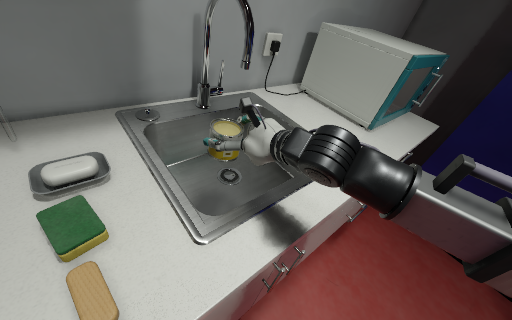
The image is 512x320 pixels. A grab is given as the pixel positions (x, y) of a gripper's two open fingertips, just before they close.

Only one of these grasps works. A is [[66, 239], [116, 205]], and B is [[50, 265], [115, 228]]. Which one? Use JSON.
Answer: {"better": "B", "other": "finger_hits_object"}

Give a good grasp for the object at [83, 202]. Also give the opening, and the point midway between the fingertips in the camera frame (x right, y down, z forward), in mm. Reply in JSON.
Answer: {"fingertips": [[42, 246], [104, 214]], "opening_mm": 87, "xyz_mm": [-302, 115, 365]}

